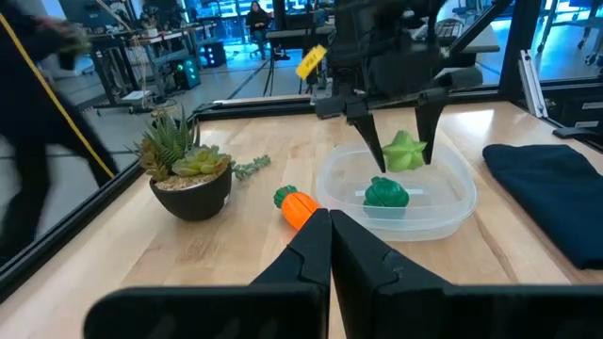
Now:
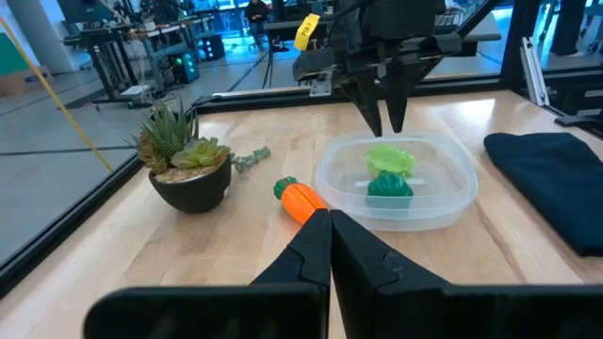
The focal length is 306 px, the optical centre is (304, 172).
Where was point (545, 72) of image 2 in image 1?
[543, 83]
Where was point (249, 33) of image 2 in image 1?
[250, 40]
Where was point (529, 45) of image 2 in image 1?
[528, 58]
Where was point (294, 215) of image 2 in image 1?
[294, 223]
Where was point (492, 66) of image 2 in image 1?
[491, 77]
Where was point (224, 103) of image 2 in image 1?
[225, 110]
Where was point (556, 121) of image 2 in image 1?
[554, 132]
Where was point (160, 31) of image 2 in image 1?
[162, 38]
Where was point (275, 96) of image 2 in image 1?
[276, 104]
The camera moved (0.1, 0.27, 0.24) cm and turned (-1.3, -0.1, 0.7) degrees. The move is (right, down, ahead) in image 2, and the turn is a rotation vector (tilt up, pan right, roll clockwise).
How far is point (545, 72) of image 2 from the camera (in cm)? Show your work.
Same point in image 1: (543, 83)
Lens distortion: small
Corrected for the turn = (543, 83) rotated by (1.3, 0.1, -0.7) degrees = (544, 72)
Shift in x = 544 - 545 = -1 px, too small to triangulate
Depth by eye: about 68.6 cm
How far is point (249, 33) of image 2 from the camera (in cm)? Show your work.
Same point in image 1: (250, 40)
Lens distortion: small
Corrected for the turn = (250, 40) rotated by (1.3, 0.1, -0.7) degrees = (248, 32)
Shift in x = 248 - 249 = -1 px, too small to triangulate
Depth by eye: about 481.8 cm
